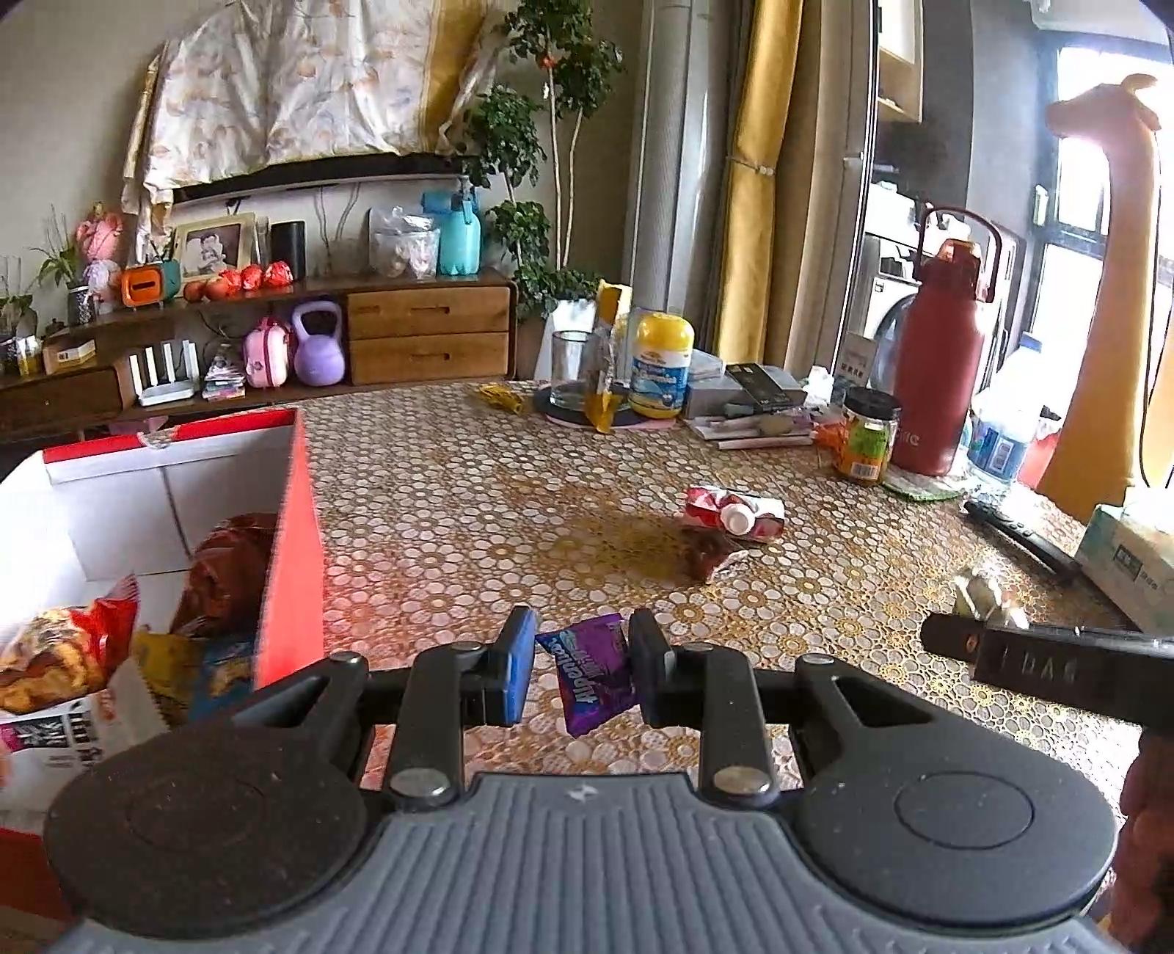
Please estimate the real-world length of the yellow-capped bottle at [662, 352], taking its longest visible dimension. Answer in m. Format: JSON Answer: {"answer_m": 0.111}
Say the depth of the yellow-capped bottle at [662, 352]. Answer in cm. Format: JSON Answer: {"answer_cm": 54.7}
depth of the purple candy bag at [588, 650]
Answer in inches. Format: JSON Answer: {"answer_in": 5.3}
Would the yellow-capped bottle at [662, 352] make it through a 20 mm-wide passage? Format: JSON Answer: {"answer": false}
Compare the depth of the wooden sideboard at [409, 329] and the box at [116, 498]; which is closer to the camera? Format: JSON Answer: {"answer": "box"}
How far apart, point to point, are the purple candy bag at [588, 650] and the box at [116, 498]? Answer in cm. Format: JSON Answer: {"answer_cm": 32.6}
